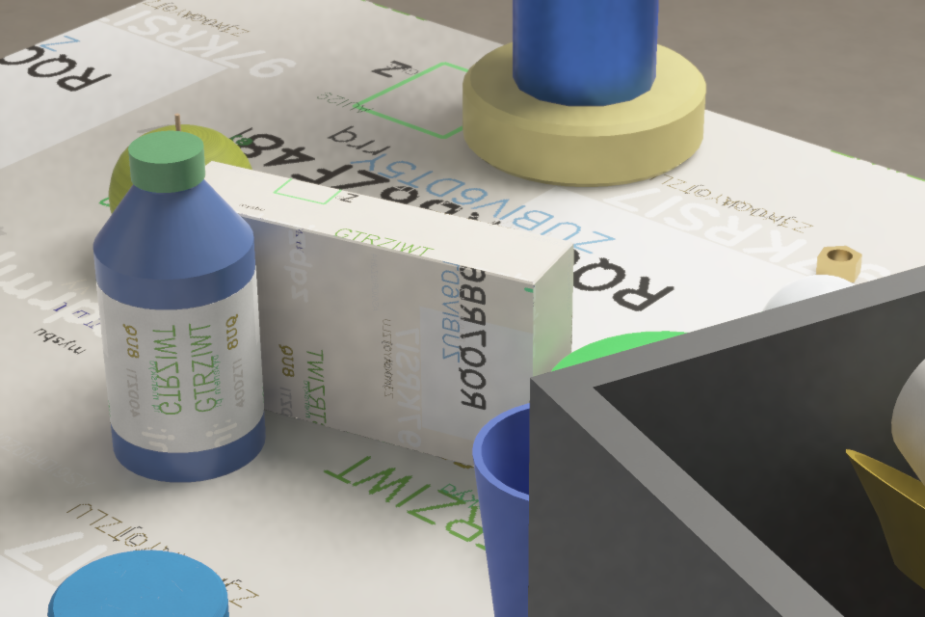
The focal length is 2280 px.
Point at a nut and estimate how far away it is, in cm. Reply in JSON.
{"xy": [839, 262], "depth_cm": 109.3}
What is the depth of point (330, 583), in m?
0.891
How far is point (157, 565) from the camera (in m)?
0.741
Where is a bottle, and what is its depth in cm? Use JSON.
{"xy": [179, 319], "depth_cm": 91.4}
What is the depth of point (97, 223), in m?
1.157
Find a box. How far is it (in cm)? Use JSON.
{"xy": [397, 311], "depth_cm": 94.1}
